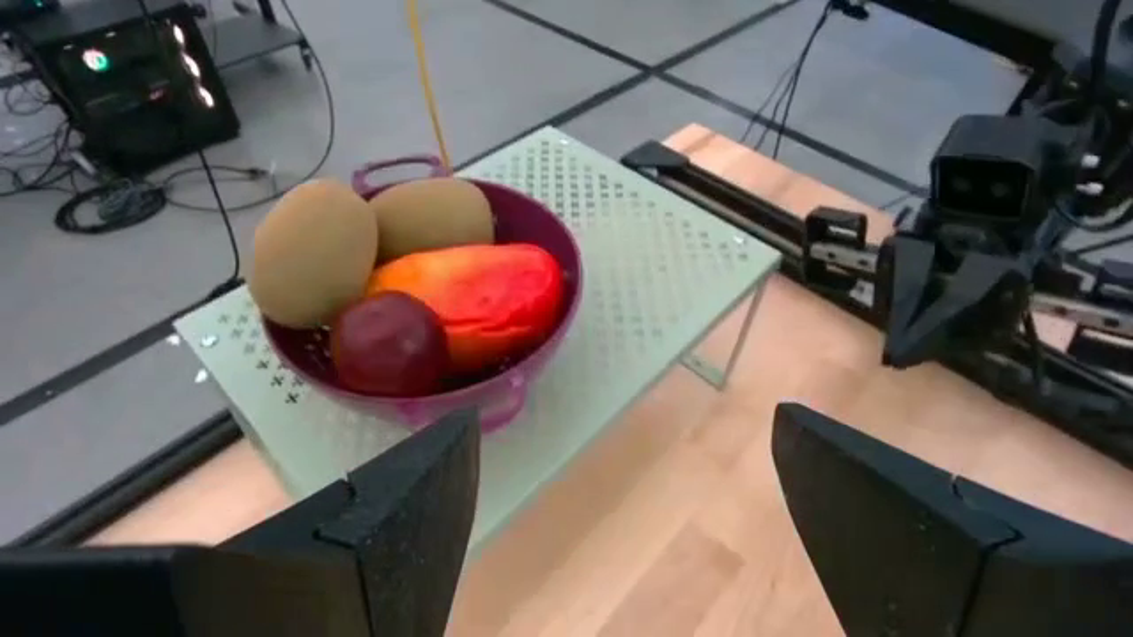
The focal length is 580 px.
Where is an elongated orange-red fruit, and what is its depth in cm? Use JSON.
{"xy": [470, 292], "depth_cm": 26.6}
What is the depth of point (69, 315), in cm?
162.3
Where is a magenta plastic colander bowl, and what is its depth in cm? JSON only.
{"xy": [503, 400], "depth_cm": 24.7}
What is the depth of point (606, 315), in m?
0.355
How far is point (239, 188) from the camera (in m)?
2.014
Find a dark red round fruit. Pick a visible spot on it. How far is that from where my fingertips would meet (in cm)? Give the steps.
Where the fingertips would meet: pixel (624, 424), depth ~ 11.0 cm
Dark red round fruit: pixel (392, 342), depth ~ 22.5 cm
Ahead = object depth - fingertip depth = 22.5 - 11.0 = 11.5 cm
Right of the fingertips ~ -8.0 cm
Down from the fingertips ~ -1.2 cm
Distance = sqrt(ahead**2 + right**2 + down**2) = sqrt(11.5**2 + (-8.0)**2 + (-1.2)**2) = 14.1 cm
